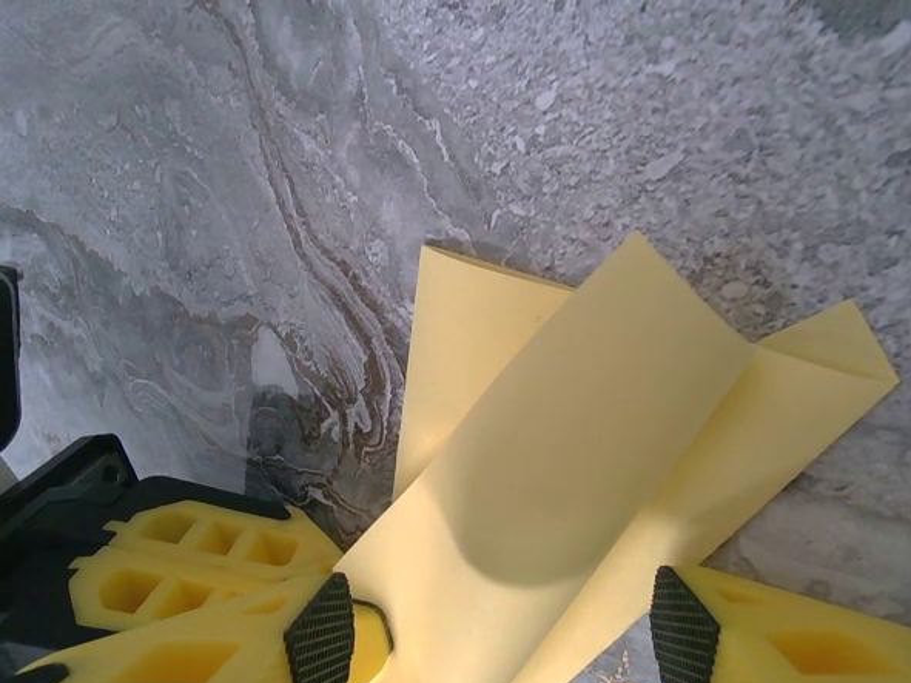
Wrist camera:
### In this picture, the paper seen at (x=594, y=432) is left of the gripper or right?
The lateral correction needed for the paper seen at (x=594, y=432) is to the right.

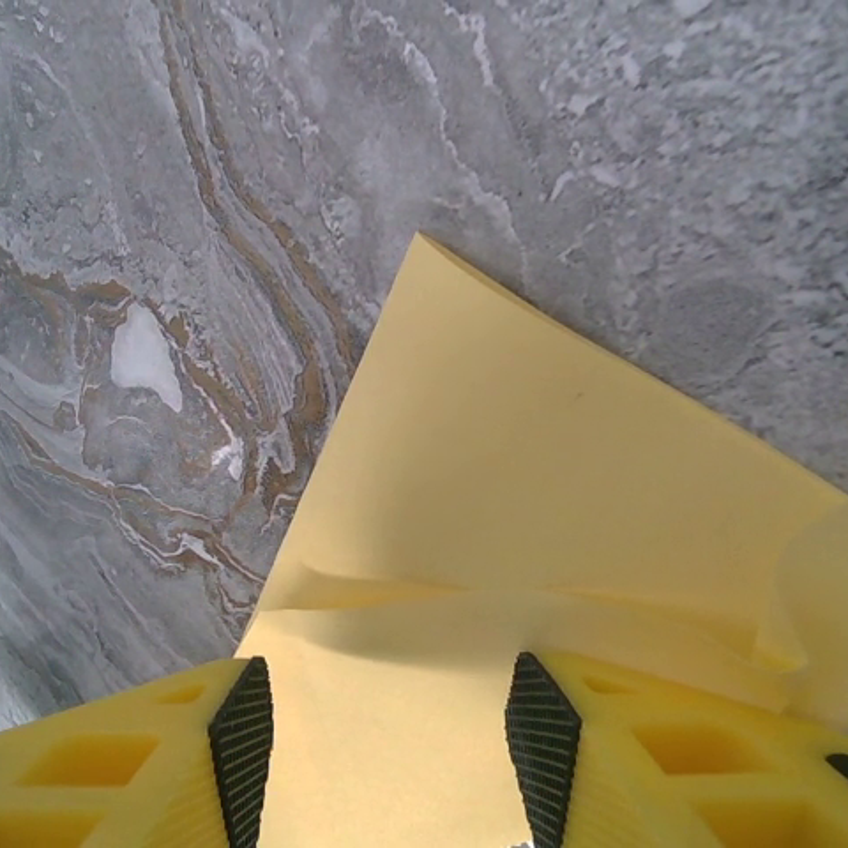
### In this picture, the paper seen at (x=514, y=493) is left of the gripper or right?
The lateral correction needed for the paper seen at (x=514, y=493) is to the right.

